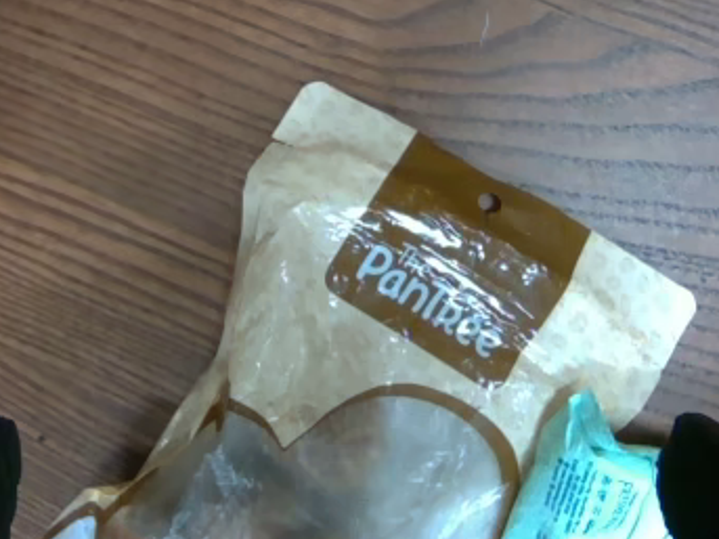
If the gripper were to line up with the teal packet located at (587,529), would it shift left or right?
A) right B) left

A)

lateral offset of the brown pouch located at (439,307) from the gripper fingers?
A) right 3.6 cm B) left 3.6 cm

A)

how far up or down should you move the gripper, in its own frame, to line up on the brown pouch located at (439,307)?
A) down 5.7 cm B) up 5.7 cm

A)

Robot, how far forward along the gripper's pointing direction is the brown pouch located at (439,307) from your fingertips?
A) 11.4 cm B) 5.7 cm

A)

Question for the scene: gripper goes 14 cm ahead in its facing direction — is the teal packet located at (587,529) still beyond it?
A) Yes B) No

B)

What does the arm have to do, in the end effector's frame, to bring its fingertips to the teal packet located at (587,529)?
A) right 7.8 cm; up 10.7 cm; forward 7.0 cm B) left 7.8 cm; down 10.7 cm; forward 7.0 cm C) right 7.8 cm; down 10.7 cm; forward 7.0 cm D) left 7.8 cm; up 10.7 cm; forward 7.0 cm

C)

